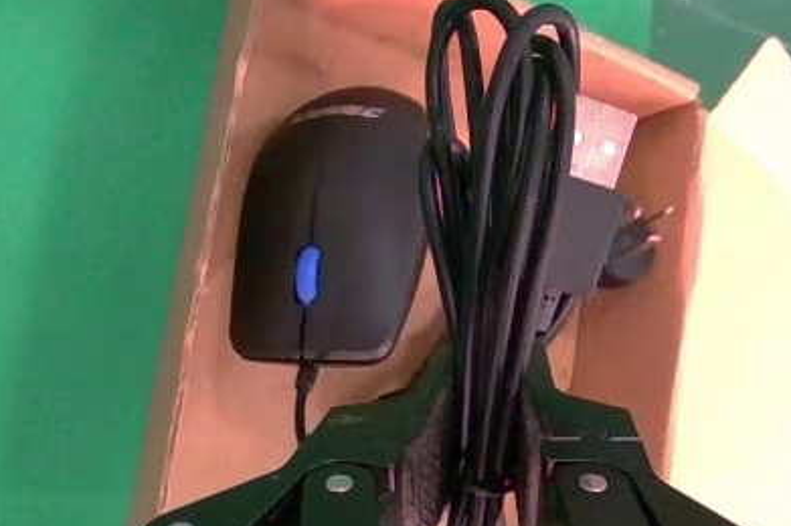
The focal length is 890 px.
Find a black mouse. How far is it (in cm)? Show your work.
Pixel: (334, 229)
Edges: (322, 360), (339, 90)
Apparent size = sqrt((339 - 322)^2 + (360 - 90)^2) = 271 px
Real size: about 8.9 cm
Depth = focal length * real size / apparent size = 890 * 8.9 / 271 = 29.2 cm
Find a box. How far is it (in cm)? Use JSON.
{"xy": [692, 346], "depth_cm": 36.4}
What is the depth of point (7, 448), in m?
0.267
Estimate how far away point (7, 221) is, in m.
0.269
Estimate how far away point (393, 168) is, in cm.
28.2
